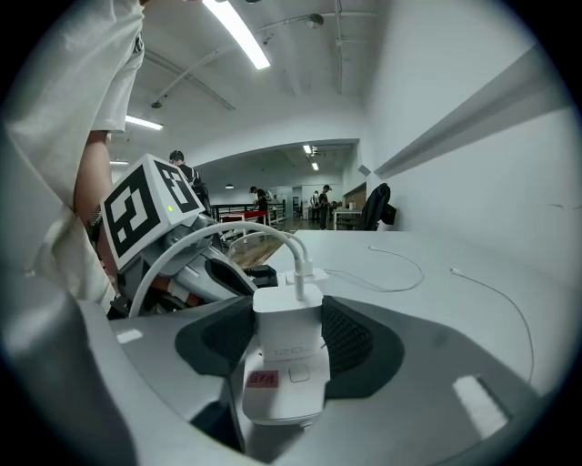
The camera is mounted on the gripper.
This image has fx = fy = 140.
Q1. Which is closer to the camera if you compare the spot at pixel (x=386, y=167) and the spot at pixel (x=296, y=218)?
A1. the spot at pixel (x=386, y=167)

Q2. Camera-wise, the spot at pixel (x=366, y=211) or the spot at pixel (x=263, y=108), which is closer?
A2. the spot at pixel (x=366, y=211)

Q3. Tell me how far into the scene the spot at pixel (x=277, y=257) sits, measured from the camera.
A3. 0.46 m

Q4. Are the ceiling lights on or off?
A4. On

Q5. From the camera's point of view, is the spot at pixel (x=278, y=104) or the white charger at (x=288, y=314) farther away?
A5. the spot at pixel (x=278, y=104)

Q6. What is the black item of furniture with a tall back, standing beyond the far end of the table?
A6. It is an office chair.

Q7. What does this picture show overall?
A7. A gripper with dark pads is at a white table in a large workshop-like room, with white charging equipment between its jaws and people in the background.

